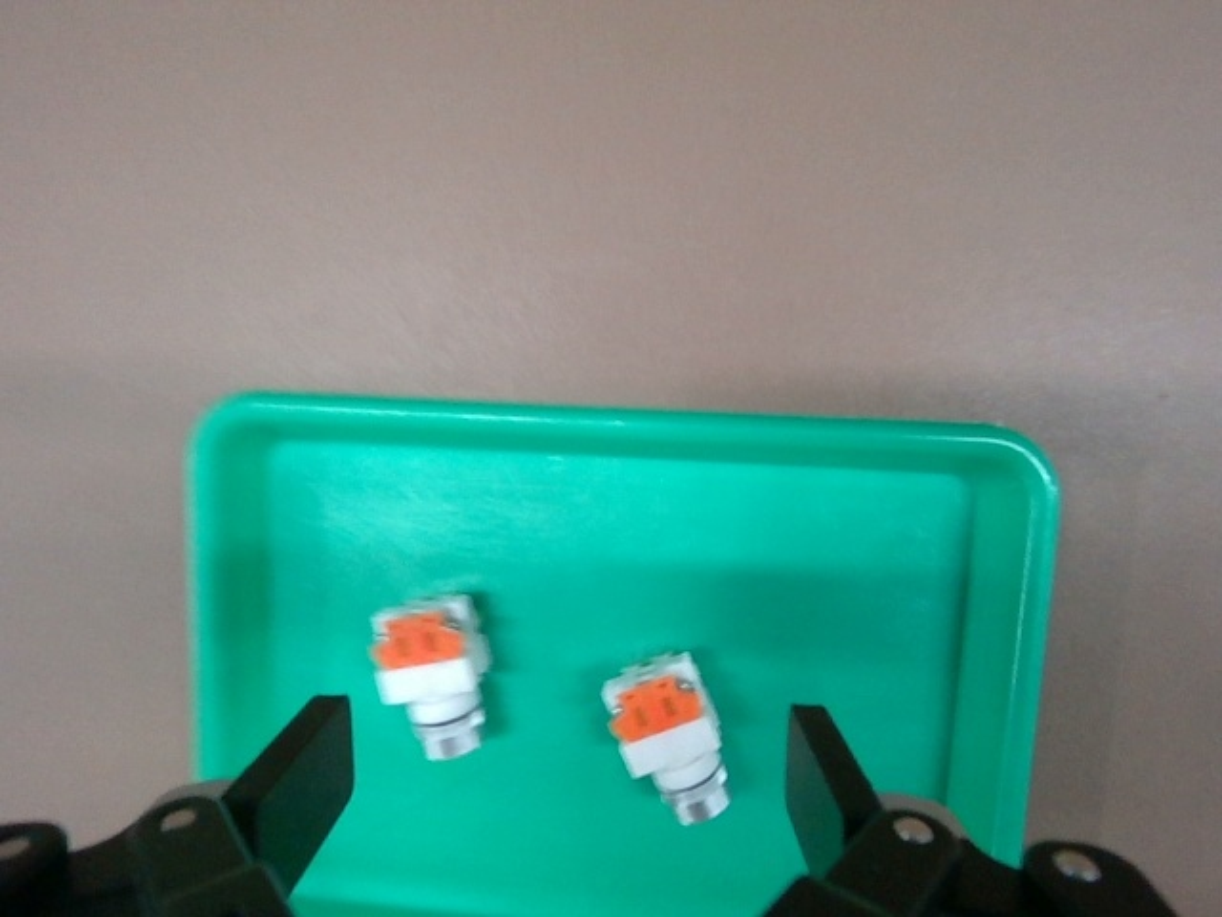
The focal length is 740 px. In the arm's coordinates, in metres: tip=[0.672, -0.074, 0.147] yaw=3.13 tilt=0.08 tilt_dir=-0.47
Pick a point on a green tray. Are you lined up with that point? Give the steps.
Green tray: at (854, 568)
Where the gripper would land: (617, 595)
Offset right in the image ≈ 0.097 m
Offset up in the image ≈ 0.011 m
Image right, in the arm's axes = (cos(yaw), sin(yaw)) = (cos(3.13), sin(3.13)) = (-1.000, 0.012)
Image up, in the arm's axes = (-sin(yaw), cos(yaw)) = (-0.012, -1.000)
Move = offset right · image right + offset up · image up = 0.097 · (-1.000, 0.012) + 0.011 · (-0.012, -1.000) = (-0.097, -0.010) m
Goal = tip + move = (0.672, -0.074) + (-0.097, -0.010) = (0.575, -0.084) m
Length of the move = √((-0.097)² + (-0.010)²) = 0.098 m
Lined up (within 0.02 m)? 0.098 ≥ 0.02, so no
